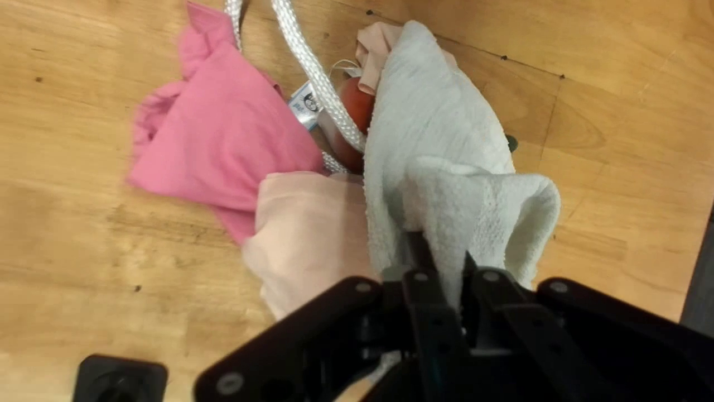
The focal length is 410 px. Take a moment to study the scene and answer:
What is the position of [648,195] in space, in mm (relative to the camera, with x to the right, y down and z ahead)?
(330, -9, 466)

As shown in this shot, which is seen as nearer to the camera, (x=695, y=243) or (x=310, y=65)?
(x=310, y=65)

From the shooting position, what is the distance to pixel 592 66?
43.7 centimetres

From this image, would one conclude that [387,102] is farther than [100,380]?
No

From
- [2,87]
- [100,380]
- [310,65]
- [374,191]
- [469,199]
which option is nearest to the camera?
[469,199]

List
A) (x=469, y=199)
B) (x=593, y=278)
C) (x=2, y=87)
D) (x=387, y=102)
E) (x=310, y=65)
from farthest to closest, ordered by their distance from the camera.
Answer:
1. (x=593, y=278)
2. (x=2, y=87)
3. (x=310, y=65)
4. (x=387, y=102)
5. (x=469, y=199)

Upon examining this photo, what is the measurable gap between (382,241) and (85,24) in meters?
0.347

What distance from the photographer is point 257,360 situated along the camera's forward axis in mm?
91

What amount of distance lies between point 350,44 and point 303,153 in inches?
4.93

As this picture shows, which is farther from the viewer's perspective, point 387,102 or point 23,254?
point 23,254

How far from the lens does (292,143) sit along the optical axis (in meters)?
0.343

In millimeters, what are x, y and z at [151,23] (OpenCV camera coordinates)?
(-182, -157, 358)

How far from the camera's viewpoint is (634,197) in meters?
0.463

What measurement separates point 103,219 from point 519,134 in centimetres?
41.3

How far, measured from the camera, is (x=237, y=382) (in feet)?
0.276

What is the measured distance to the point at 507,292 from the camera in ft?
0.391

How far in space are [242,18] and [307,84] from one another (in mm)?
81

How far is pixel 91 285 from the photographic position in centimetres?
37.2

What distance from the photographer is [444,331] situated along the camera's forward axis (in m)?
0.094

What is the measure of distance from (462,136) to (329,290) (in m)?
0.116

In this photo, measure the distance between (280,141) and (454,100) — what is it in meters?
0.174

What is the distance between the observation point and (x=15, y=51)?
0.343 meters

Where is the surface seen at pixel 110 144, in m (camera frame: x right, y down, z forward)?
(-0.220, -0.052, 0.362)
